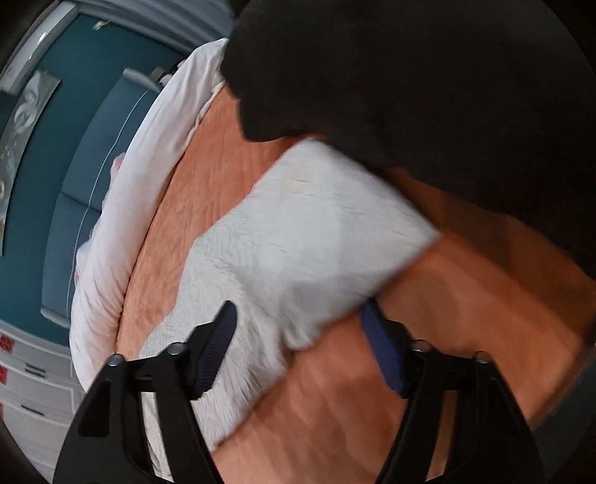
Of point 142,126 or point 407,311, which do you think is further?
point 142,126

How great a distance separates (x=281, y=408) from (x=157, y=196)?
0.622 meters

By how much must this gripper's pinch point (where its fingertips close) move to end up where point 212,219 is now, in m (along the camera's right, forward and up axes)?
(-0.099, 0.119, 0.062)

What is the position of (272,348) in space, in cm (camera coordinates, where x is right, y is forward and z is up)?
(-1.5, 12.4, -6.3)

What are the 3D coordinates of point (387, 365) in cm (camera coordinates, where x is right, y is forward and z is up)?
(3.3, 7.1, -4.5)

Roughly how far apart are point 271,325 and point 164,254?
1.045 feet

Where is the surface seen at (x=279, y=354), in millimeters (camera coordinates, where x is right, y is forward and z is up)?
(-11, 123, -66)

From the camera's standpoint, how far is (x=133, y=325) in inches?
16.47

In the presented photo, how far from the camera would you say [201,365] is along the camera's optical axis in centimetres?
6.7

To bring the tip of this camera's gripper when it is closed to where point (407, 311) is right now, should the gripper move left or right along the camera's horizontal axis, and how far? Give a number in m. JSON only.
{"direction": "right", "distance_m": 0.049}

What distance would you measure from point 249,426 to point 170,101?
2.548 ft

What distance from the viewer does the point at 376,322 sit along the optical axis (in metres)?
0.087

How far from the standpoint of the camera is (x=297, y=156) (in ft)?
0.485

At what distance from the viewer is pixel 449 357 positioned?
0.061m

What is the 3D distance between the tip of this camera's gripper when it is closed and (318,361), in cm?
3.4

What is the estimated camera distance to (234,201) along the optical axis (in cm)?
22.4

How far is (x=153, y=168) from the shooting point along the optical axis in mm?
522

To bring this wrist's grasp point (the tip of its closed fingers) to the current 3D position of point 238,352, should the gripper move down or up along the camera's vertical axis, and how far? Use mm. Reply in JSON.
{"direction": "down", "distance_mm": 35}

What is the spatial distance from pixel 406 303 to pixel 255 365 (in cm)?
9.7

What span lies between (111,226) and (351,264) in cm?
68.5

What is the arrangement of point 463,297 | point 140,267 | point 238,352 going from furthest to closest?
point 140,267
point 238,352
point 463,297

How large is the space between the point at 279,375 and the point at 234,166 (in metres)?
0.224

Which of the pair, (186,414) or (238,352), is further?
(238,352)

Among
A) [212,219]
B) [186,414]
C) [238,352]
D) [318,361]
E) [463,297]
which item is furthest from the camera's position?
[212,219]

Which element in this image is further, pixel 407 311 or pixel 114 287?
pixel 114 287

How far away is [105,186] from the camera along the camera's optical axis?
103.0 centimetres

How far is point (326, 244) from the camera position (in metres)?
0.116
